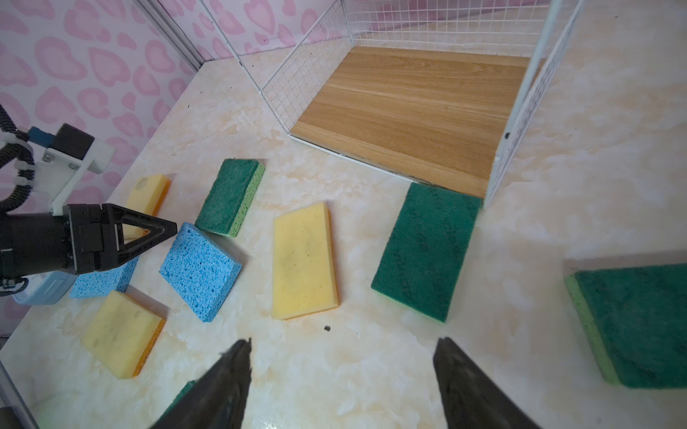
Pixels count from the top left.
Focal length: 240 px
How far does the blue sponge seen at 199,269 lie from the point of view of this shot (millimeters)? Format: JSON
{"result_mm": 314}
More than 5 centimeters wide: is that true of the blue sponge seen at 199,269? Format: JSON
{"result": true}
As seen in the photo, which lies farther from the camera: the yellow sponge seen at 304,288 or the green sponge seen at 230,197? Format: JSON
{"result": "green sponge"}
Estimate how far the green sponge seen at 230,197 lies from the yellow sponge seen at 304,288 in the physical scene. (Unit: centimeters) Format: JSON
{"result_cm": 18.7}
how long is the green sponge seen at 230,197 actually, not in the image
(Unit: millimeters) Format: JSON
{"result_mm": 116}
